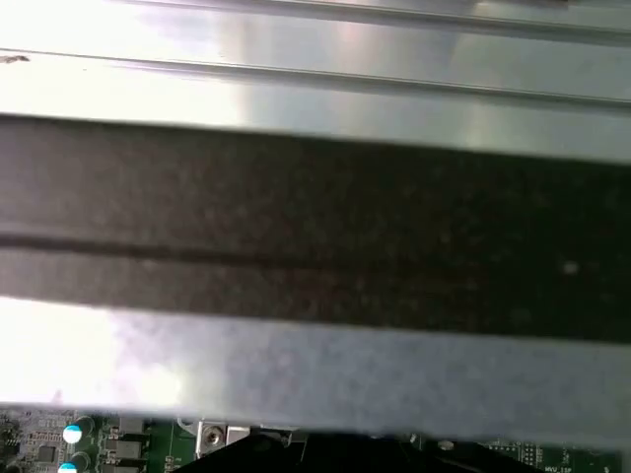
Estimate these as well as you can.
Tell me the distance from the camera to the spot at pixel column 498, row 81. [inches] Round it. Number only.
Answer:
8
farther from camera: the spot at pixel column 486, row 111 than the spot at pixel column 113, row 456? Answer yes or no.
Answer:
Yes.
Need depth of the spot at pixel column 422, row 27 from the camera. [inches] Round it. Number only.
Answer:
8
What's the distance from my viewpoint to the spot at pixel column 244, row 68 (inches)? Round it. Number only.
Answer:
8
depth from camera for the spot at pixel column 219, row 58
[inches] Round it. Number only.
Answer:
8
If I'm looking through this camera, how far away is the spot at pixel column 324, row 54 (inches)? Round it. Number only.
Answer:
8
